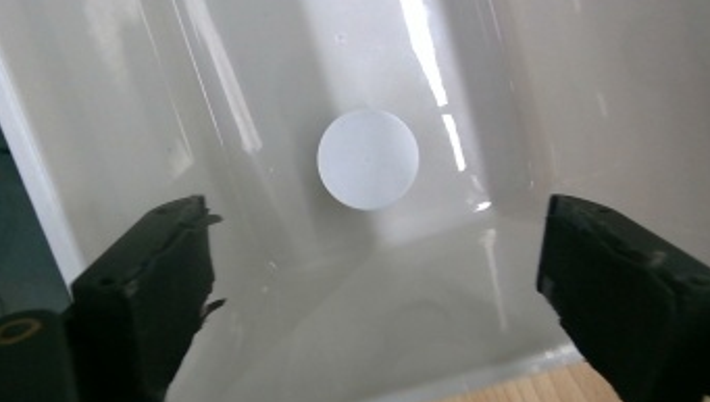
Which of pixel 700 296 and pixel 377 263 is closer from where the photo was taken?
pixel 700 296

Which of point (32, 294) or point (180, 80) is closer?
point (180, 80)

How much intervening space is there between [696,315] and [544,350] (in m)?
0.06

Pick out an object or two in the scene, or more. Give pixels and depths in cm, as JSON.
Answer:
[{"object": "round white disc", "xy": [367, 159], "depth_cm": 18.1}]

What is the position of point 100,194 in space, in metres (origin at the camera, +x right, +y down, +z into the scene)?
(-0.066, -0.002, 0.114)

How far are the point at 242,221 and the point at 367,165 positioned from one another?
3.47 inches

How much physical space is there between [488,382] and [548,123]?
0.15 meters

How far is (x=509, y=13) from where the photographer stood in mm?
221

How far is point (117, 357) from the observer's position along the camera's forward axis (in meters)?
0.07

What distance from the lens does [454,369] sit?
0.12 metres

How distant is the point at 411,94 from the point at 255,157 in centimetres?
8.6

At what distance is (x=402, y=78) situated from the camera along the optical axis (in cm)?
22.8

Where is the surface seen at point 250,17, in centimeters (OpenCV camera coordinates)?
(-5.2, -9.1, 22.1)

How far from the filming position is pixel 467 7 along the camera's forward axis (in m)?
0.22

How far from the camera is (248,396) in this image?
137 mm

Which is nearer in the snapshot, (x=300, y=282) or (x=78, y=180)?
(x=78, y=180)

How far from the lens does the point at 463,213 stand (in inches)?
9.37

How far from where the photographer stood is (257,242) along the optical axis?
0.784 feet
